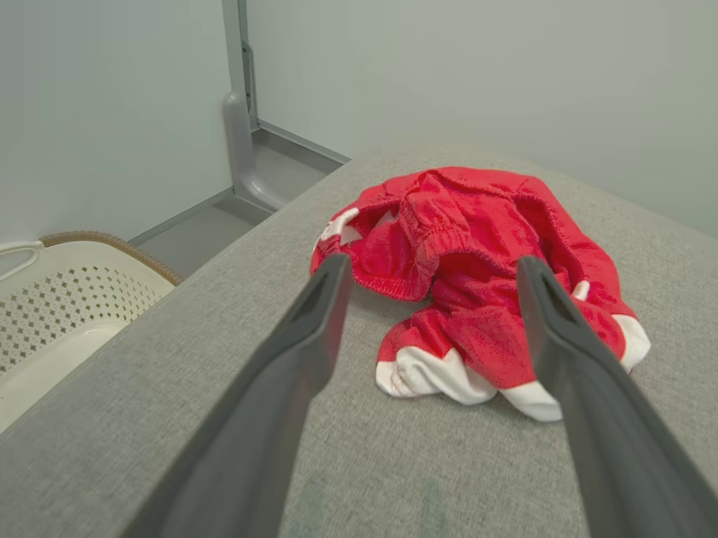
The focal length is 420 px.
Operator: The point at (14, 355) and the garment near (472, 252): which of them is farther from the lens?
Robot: The point at (14, 355).
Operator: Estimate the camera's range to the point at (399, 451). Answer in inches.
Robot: 7.4 inches.
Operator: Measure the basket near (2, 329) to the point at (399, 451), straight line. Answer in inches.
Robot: 22.0 inches.
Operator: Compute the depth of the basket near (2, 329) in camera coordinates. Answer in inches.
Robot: 21.2 inches.
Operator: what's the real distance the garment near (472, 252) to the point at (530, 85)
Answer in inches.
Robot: 21.3 inches.
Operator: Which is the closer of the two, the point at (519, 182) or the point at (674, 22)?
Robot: The point at (519, 182).
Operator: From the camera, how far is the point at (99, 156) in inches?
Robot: 21.2 inches.
